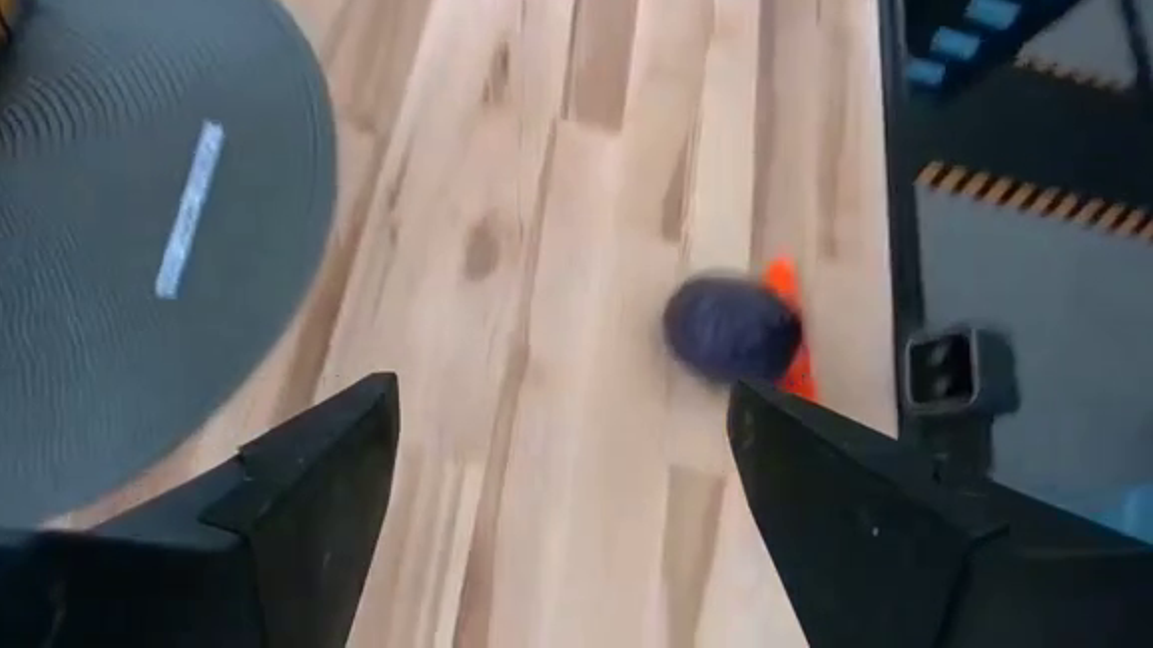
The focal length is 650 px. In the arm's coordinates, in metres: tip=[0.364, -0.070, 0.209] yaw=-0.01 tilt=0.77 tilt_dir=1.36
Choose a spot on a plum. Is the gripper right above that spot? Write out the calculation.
Plum: pixel (735, 325)
Going straight down, the gripper lands at: (456, 509)
Gap right in the image ≈ 0.122 m
Gap up in the image ≈ 0.079 m
Image right, in the arm's axes = (cos(yaw), sin(yaw)) = (cos(-0.01), sin(-0.01)) = (1.000, -0.010)
Image up, in the arm's axes = (-sin(yaw), cos(yaw)) = (0.010, 1.000)
Move = gap right × image right + gap up × image up = 0.122 × (1.000, -0.010) + 0.079 × (0.010, 1.000) = (0.123, 0.078) m
New position = tip + move = (0.364, -0.070) + (0.123, 0.078) = (0.487, 0.008) m
Length of the move = √(0.123² + 0.078²) = 0.146 m
Lined up (within 0.02 m)? 0.146 ≥ 0.02, so no
